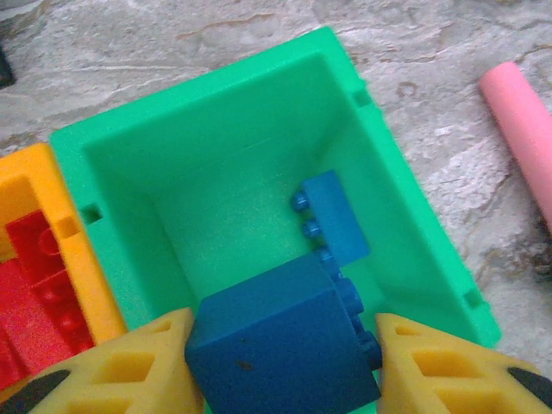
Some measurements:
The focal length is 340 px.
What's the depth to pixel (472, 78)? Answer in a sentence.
It's roughly 22.9 centimetres from the lens.
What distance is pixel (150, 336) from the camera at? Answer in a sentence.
That's 7.7 centimetres.
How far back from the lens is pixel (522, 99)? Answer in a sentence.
Its depth is about 20.4 centimetres.
